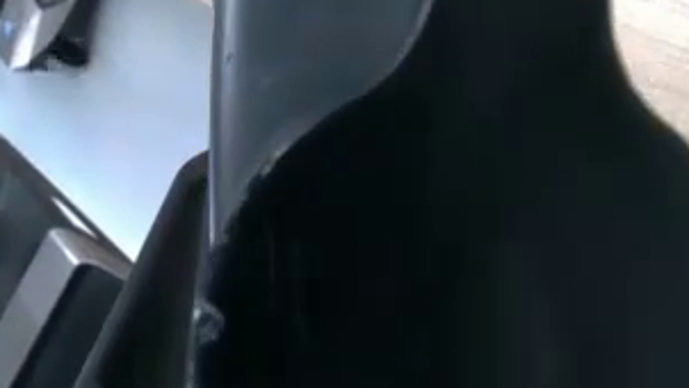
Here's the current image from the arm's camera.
Quick check: how far is the surface at <44, 17> from the surface at <651, 19> (centimeters)? A rough figure will do. Reply in plain English.
Answer:
Roughly 194 cm.
How far from the camera would you say the surface at <642, 12> is (centimeters)? A rough figure will do. Reply in plain English.
Answer:
About 36 cm from the camera.
For my depth test, please say which of the surface at <651, 19> and the surface at <71, 322> is the farther object. Reply in plain English.
Answer:
My answer is the surface at <71, 322>.
